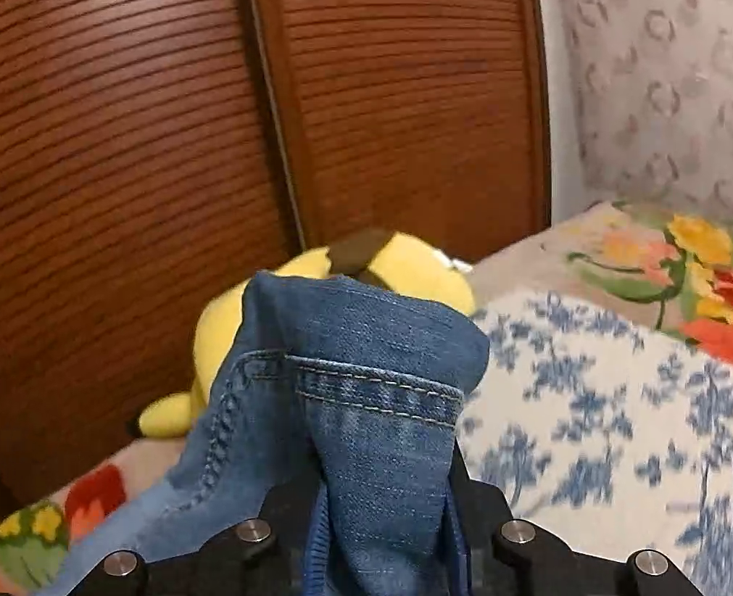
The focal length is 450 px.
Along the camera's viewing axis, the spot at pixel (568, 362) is 277 mm out.
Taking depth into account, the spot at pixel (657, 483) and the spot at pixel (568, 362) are 109 mm apart.
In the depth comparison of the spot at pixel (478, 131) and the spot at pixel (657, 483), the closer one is the spot at pixel (657, 483).
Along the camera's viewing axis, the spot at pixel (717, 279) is 795 mm out.
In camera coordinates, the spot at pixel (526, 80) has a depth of 982 mm.
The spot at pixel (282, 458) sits 136 mm from the camera.
